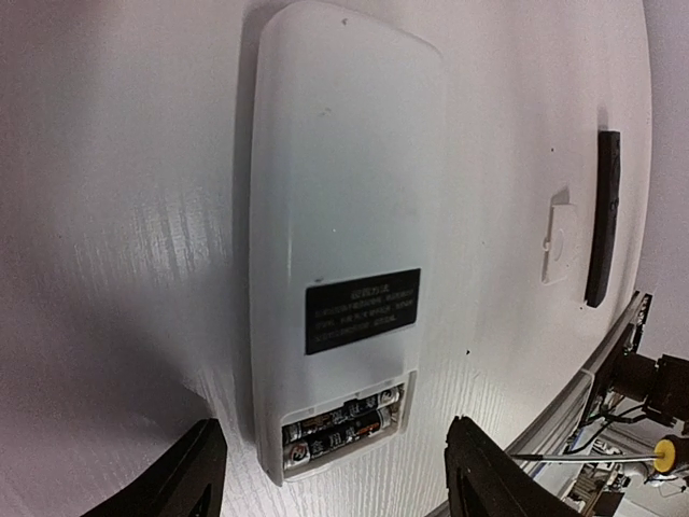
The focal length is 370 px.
Q: Using depth, how far is the white remote control at <345, 194> from pixel <179, 41>?
A: 5.3 cm.
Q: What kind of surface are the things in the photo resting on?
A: They are resting on a smooth, pale, slightly shiny tabletop.
Q: Estimate the camera's range to the white remote control at <345, 194>.
A: 8.2 cm.
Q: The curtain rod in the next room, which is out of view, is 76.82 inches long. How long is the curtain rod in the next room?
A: The curtain rod in the next room is 76.82 inches long.
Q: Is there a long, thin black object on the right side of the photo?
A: Yes, there is.
Q: Measure how far pixel <252, 283> and pixel <85, 117> are from each other.
A: 5.4 cm.
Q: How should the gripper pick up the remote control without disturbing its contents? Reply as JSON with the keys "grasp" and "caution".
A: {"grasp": "hold it gently by its two long sides", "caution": "keep it level so the batteries don't fall out of the open compartment"}
Q: What's the depth to pixel <518, 114>?
A: 14.9 cm.
